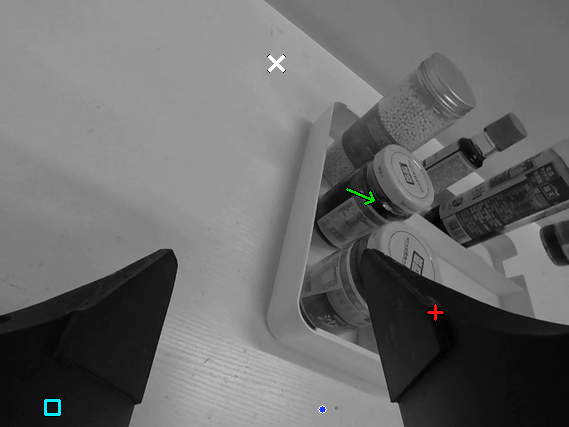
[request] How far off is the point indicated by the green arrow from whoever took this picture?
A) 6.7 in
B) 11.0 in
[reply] B
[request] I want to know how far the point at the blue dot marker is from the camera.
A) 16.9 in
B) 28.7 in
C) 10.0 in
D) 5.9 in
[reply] C
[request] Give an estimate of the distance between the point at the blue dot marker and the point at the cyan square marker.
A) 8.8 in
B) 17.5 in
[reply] A
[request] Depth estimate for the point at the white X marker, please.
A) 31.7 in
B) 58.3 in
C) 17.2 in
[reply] C
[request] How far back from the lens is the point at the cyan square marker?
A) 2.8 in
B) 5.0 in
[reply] A
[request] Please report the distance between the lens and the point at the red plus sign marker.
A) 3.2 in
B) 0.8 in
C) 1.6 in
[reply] A
